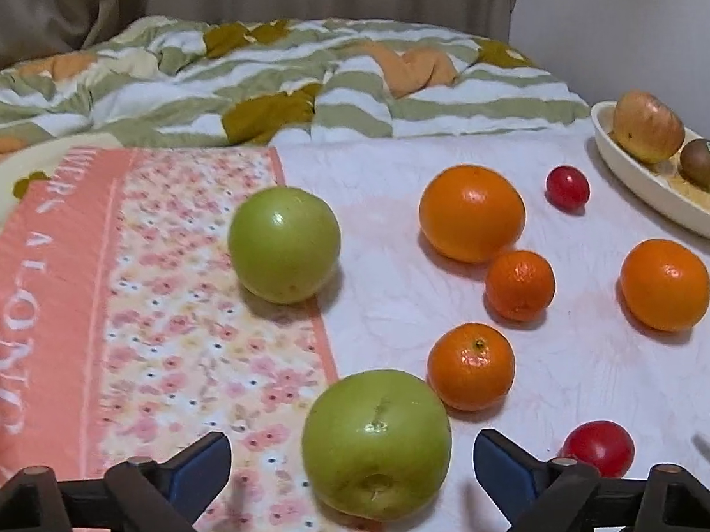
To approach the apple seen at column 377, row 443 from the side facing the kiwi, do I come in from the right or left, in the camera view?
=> right
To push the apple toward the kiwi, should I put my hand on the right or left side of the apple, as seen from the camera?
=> left
